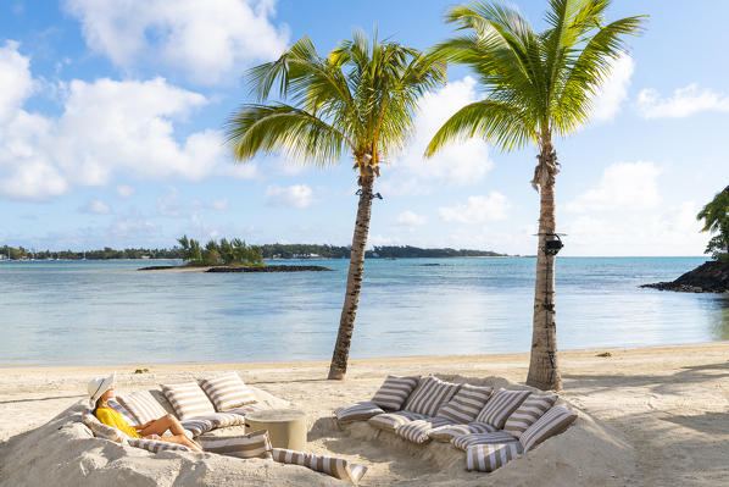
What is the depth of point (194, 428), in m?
6.594
